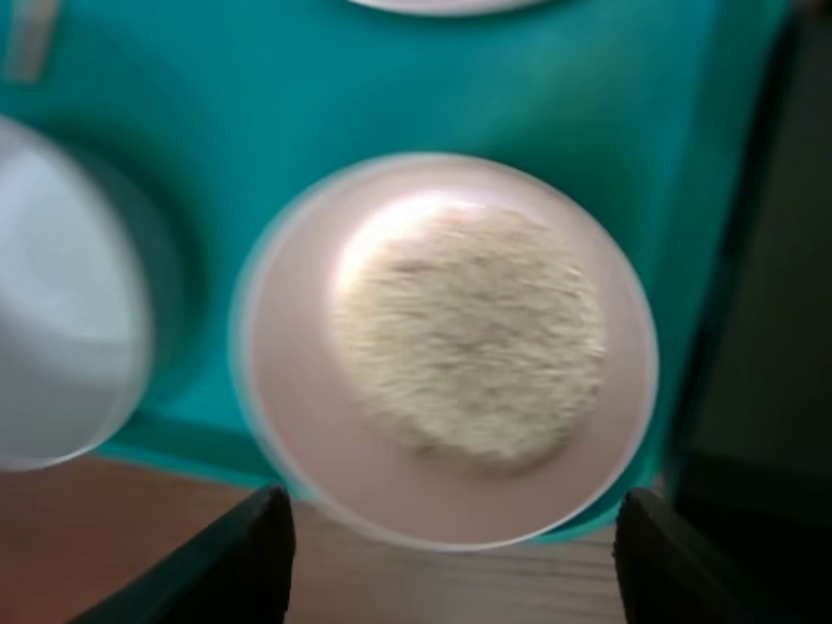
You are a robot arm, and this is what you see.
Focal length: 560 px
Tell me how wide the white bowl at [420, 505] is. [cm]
I'd say 12.6 cm.
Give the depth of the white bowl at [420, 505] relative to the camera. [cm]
19.0 cm or so.
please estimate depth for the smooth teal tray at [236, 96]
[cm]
20.0 cm.
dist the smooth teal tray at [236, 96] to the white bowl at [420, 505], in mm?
157 mm or so.
